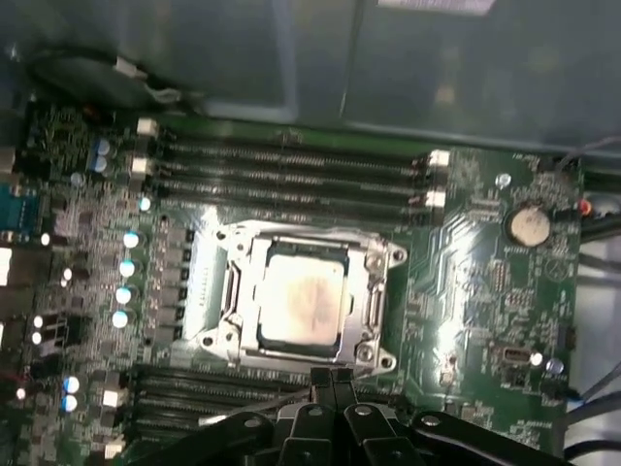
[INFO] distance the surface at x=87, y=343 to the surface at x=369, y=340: 5.8 inches
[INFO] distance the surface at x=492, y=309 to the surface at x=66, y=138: 9.7 inches
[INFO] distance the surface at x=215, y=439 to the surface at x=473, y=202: 6.7 inches
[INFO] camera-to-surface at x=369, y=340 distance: 7.7 inches
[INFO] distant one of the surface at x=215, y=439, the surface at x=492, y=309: the surface at x=492, y=309
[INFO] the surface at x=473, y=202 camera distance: 8.0 inches
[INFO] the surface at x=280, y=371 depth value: 7.8 inches
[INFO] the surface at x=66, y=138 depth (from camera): 8.2 inches
